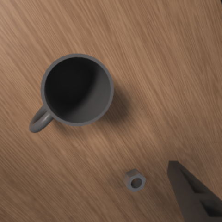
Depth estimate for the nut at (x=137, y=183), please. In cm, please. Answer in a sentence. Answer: From the viewpoint of this photo, the nut at (x=137, y=183) is 34 cm away.
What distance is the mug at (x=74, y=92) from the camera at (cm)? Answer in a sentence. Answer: The mug at (x=74, y=92) appears at a camera distance of 27 cm.
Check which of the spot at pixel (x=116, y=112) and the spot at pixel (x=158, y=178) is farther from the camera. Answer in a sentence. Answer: Between the spot at pixel (x=116, y=112) and the spot at pixel (x=158, y=178), the more distant from the lens is the spot at pixel (x=158, y=178).
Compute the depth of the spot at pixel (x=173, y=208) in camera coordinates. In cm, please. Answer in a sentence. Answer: The spot at pixel (x=173, y=208) lies at roughly 39 cm from the camera.
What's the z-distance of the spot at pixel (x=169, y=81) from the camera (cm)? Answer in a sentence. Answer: Relative to the camera, the spot at pixel (x=169, y=81) sits at a depth of 32 cm.
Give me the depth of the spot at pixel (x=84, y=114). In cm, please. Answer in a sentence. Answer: Measured from the camera, the spot at pixel (x=84, y=114) is 20 cm away.
